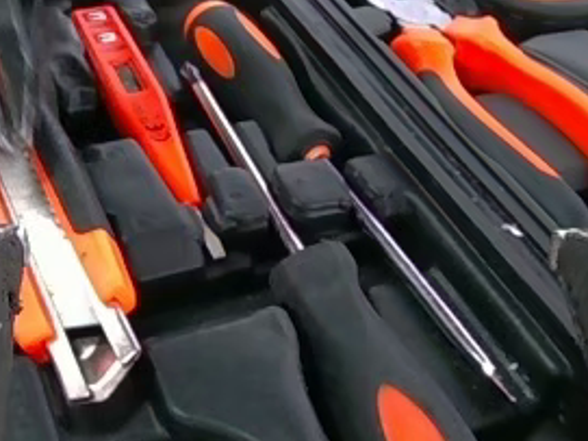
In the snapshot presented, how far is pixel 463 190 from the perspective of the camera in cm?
23.8

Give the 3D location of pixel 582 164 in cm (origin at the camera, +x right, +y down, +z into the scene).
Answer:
(8.6, -1.7, 26.2)

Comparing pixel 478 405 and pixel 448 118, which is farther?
pixel 448 118

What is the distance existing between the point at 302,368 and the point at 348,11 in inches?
5.69

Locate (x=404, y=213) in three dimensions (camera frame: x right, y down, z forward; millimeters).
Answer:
(30, -2, 237)

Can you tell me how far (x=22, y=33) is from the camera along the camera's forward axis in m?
0.213

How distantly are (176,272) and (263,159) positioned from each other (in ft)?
0.168

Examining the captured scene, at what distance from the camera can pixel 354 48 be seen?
28.5cm

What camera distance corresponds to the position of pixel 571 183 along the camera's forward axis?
25.7 cm

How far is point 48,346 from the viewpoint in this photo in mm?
181

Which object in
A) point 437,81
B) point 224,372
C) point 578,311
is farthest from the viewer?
point 437,81

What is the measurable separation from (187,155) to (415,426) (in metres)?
0.109

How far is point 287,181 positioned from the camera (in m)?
0.238

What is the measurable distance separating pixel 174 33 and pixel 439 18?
0.306 feet

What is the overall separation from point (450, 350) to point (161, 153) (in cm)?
9.8

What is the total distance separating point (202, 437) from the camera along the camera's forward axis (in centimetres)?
17.9

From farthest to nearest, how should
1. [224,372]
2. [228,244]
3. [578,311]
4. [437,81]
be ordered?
1. [437,81]
2. [228,244]
3. [224,372]
4. [578,311]

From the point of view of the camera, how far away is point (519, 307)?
21.3 centimetres

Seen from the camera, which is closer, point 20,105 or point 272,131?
point 20,105

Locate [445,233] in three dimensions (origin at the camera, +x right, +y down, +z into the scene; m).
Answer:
(0.040, 0.003, 0.230)

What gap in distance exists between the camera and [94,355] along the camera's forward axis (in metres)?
0.184

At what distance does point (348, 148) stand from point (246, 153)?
1.29 inches

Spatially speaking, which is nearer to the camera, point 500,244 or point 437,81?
point 500,244
